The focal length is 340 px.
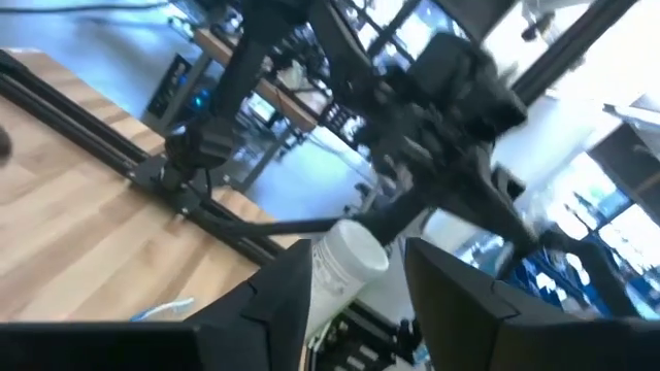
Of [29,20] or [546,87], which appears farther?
[29,20]

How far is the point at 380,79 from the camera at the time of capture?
35.9cm

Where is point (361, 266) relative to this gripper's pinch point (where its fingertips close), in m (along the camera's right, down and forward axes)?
(0.031, 0.091, 0.365)

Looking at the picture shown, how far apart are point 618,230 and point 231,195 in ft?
16.753

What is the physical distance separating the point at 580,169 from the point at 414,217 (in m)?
4.513

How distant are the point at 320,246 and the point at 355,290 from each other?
0.270 feet

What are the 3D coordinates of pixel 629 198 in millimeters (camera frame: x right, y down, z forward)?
(3627, 119, 4028)

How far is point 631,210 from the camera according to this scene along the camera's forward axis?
403.8 centimetres

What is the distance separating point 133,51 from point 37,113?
2881mm

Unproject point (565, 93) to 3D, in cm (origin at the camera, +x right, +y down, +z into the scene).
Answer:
(239.7, -98.0, 339.4)

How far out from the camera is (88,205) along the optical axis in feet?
1.628

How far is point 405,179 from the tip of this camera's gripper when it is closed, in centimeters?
18.9

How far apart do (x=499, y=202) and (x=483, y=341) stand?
21.5 centimetres

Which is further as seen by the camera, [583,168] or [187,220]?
[583,168]

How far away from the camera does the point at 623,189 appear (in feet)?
13.319

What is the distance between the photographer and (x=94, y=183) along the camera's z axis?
1.748 feet

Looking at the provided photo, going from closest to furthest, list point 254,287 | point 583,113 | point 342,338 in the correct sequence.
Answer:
point 254,287 → point 342,338 → point 583,113

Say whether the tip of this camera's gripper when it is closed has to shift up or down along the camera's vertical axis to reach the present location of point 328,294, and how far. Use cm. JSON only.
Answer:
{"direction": "down", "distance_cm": 13.7}

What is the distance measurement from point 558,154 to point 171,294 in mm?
4191

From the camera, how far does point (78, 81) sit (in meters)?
0.705

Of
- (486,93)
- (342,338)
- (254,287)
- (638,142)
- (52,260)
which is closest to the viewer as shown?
(254,287)

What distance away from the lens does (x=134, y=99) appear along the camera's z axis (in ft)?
7.684

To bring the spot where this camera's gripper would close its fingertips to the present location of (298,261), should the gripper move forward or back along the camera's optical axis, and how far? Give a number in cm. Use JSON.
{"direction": "back", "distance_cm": 2.4}

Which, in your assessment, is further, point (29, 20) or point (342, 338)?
point (29, 20)

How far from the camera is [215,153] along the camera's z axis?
56.8 centimetres

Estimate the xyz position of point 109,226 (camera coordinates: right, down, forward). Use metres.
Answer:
(-0.332, 0.056, 0.495)

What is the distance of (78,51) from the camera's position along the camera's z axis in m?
2.361
